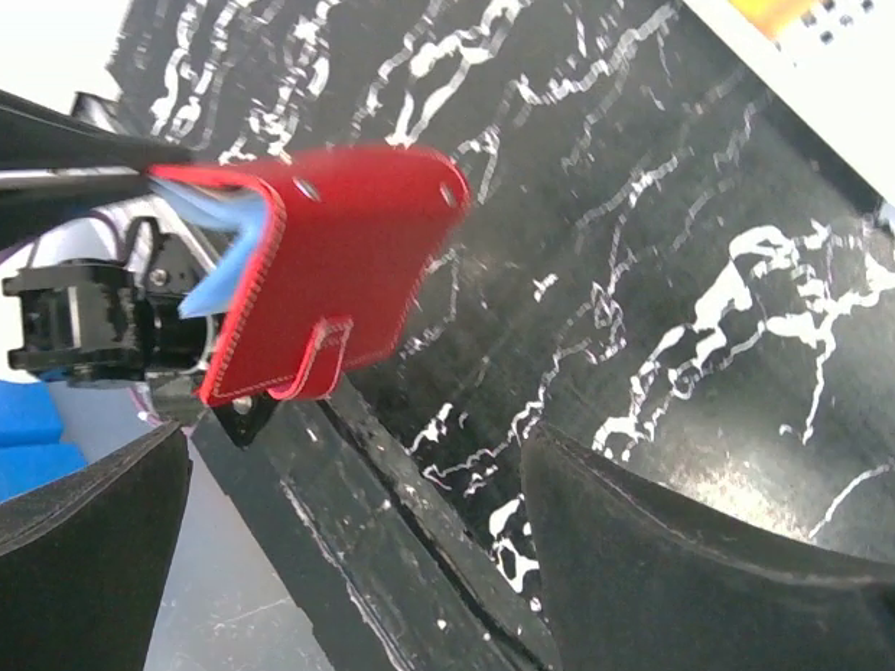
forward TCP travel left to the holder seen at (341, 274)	6.9 cm.
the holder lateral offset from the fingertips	0.4 cm left.
